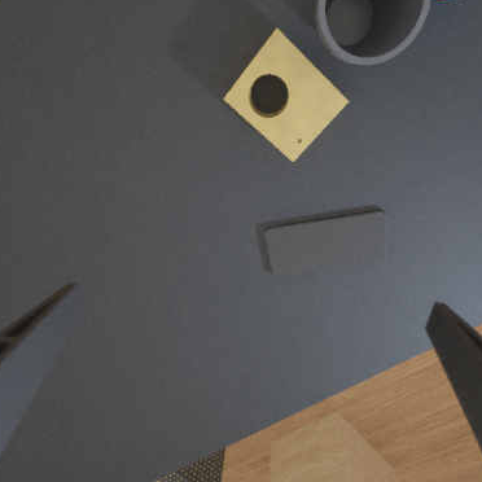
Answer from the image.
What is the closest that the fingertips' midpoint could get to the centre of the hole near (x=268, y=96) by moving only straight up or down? approximately 38 mm
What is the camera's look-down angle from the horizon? approximately 64°
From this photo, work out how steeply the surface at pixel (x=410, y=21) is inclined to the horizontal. approximately 87°
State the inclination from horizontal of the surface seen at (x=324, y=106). approximately 0°
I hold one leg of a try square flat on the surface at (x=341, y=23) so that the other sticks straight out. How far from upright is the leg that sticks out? approximately 0°
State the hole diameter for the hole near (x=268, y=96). approximately 38 mm
